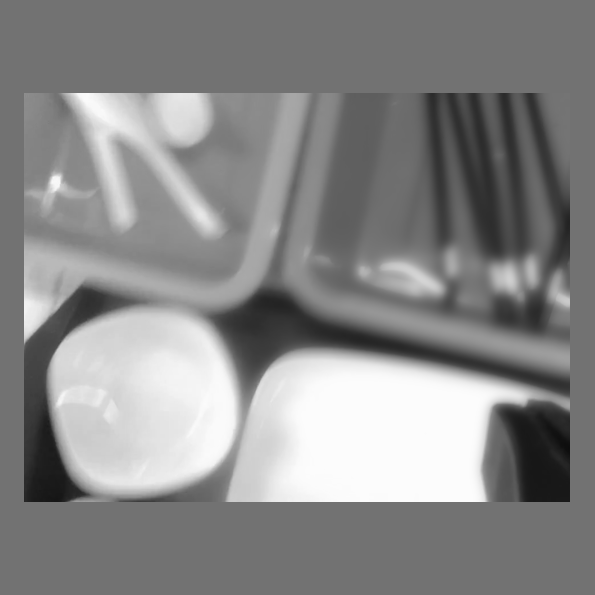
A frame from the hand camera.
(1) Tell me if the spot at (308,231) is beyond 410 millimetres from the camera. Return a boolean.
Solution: False
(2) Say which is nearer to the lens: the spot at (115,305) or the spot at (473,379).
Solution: The spot at (473,379).
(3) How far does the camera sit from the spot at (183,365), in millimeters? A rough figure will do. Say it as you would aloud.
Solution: Three hundred seventy-five millimetres.
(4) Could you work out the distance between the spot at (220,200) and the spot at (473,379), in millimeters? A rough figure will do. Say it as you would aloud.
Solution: Two hundred twenty millimetres.
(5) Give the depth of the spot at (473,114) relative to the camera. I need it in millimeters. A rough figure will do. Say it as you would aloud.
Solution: Three hundred fifty-seven millimetres.
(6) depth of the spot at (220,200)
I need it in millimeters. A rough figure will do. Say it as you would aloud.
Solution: Three hundred eighty-seven millimetres.
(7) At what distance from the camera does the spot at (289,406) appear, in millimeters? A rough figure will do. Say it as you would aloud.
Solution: Three hundred fifty-five millimetres.
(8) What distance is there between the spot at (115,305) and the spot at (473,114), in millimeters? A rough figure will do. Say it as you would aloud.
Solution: Two hundred ninety millimetres.
